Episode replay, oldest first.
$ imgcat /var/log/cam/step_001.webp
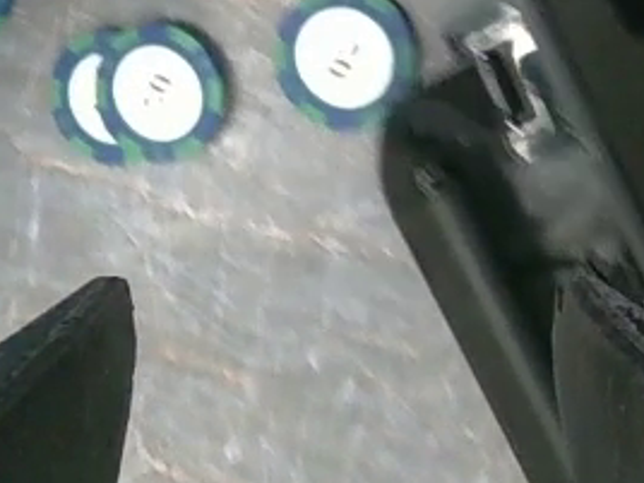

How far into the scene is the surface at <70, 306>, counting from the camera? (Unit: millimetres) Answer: 131 millimeters
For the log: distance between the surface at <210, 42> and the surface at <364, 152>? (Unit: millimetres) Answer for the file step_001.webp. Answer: 54 millimeters
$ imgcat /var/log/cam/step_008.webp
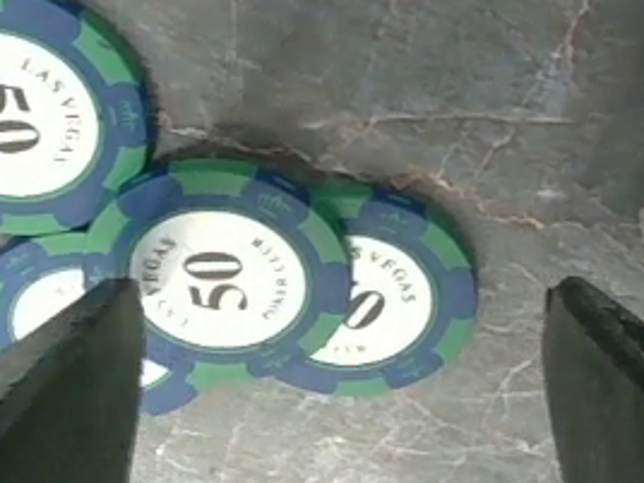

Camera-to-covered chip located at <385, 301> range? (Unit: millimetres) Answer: 160 millimeters
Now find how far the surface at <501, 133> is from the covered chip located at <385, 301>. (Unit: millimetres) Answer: 32 millimeters
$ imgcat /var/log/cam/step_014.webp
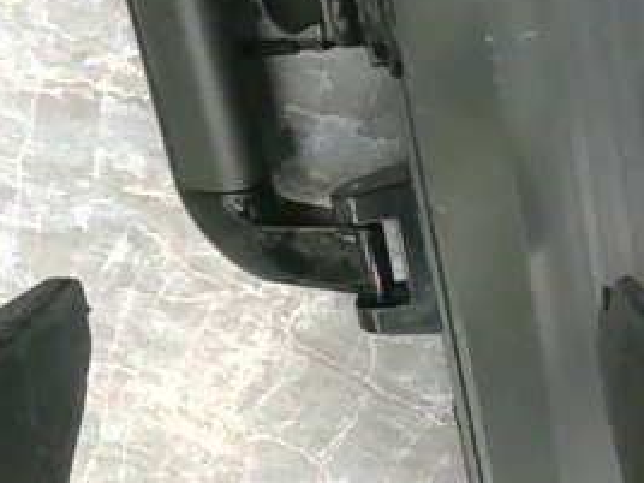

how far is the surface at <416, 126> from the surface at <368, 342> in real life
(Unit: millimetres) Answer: 124 millimeters
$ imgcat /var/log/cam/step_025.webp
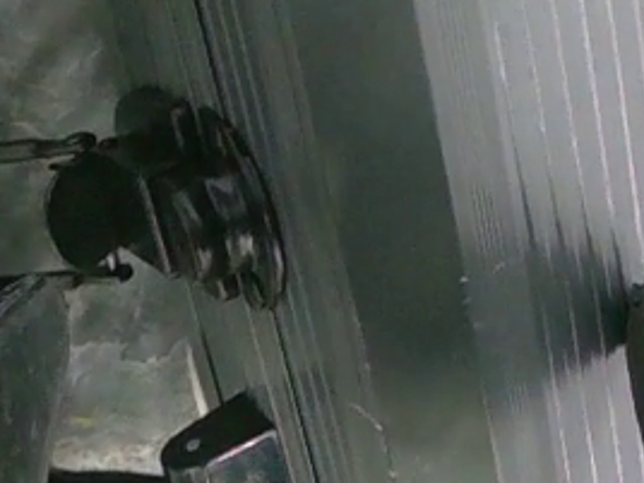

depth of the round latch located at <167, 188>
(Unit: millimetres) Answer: 157 millimeters
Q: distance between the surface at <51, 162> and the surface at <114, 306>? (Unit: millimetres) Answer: 50 millimeters
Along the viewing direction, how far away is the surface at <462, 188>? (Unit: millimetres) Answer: 130 millimeters
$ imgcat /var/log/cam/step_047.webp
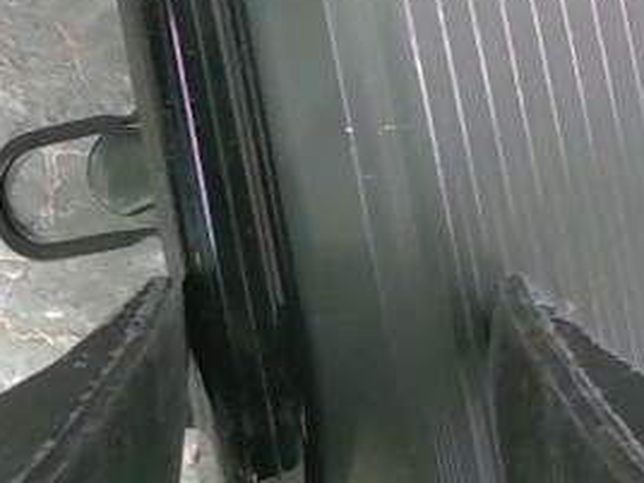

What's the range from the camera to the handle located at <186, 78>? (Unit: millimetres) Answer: 148 millimeters
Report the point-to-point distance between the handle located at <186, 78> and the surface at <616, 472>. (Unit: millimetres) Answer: 89 millimeters
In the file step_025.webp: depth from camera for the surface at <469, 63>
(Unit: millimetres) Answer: 126 millimeters
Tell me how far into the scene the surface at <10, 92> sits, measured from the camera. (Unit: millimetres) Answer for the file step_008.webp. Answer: 141 millimeters
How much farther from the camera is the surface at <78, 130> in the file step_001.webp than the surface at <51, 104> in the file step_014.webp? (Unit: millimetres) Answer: 41 millimeters
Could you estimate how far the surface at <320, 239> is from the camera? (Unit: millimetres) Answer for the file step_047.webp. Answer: 152 millimeters
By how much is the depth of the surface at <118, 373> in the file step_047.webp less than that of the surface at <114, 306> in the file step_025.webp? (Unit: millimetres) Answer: 113 millimeters
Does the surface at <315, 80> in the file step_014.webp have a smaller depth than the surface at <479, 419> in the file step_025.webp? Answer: no
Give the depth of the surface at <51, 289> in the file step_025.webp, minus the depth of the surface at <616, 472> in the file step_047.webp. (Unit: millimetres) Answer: 65 millimeters
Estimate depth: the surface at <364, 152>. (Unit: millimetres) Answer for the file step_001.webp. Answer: 289 millimeters
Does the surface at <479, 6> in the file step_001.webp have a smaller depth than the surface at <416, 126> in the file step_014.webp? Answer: no
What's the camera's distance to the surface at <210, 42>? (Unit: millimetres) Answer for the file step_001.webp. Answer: 294 millimeters
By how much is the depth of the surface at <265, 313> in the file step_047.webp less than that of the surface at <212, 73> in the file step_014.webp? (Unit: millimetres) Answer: 91 millimeters
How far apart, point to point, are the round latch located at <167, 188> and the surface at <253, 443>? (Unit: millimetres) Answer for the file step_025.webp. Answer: 52 millimeters
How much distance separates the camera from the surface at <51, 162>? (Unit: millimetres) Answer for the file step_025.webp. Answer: 176 millimeters
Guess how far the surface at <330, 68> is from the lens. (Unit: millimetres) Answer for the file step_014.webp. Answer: 266 millimeters
